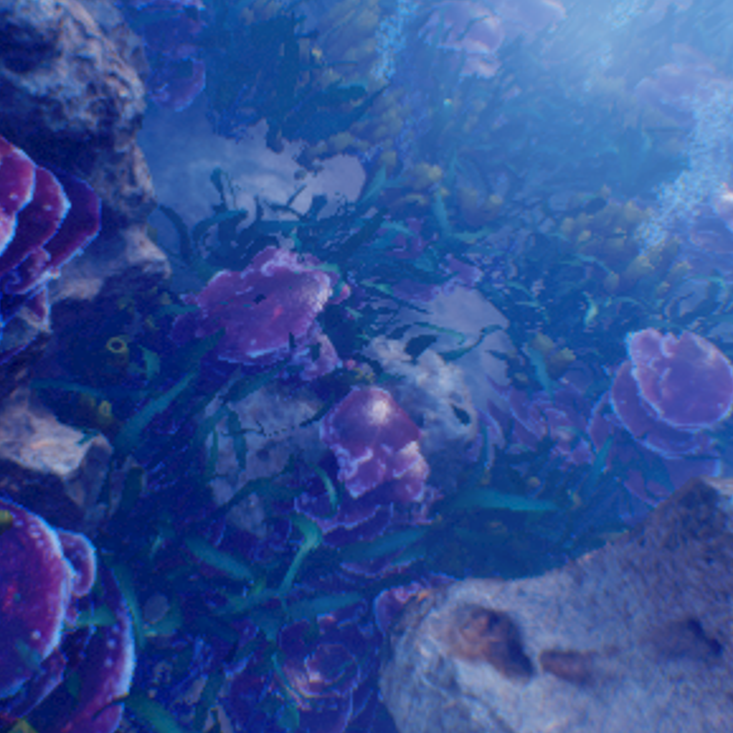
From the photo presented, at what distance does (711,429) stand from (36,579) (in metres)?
5.76

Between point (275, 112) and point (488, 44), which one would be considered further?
point (488, 44)

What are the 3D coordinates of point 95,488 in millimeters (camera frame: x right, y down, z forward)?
(-1695, 736, 4979)

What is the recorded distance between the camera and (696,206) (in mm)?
9453

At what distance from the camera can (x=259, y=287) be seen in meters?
5.81

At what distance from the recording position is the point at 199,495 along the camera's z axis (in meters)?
5.46

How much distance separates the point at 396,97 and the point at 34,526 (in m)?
5.94

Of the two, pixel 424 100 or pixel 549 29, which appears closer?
pixel 424 100

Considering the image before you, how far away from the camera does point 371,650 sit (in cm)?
551

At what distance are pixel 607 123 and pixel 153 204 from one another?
6.93 m

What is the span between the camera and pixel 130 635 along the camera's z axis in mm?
4709

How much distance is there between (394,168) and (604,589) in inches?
166

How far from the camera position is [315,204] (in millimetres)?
7182

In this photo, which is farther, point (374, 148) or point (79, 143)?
point (374, 148)

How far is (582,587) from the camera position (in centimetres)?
510

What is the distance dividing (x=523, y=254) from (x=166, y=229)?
11.7 ft

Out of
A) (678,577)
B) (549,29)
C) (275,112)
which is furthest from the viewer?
(549,29)

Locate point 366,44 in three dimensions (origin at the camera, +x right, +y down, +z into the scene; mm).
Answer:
(-22, -3358, 8187)

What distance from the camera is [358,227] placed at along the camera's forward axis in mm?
7073

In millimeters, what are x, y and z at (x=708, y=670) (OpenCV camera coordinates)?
(1841, 1633, 4731)

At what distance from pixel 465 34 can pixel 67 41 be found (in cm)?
615

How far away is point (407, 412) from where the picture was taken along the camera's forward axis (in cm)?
635

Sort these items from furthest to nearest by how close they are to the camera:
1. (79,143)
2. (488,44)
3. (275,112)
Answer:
(488,44), (275,112), (79,143)
